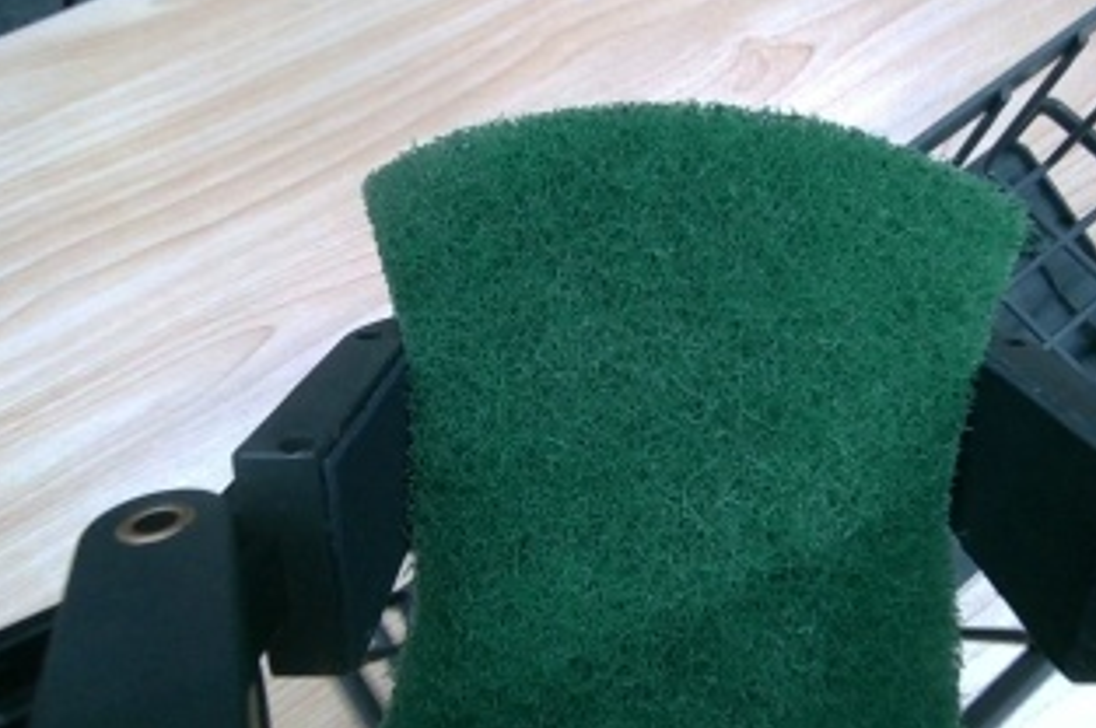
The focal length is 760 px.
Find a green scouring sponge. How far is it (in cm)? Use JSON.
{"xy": [688, 428], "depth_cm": 7.6}
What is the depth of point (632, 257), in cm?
7.4
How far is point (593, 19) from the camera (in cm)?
30.6
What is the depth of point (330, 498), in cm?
6.8
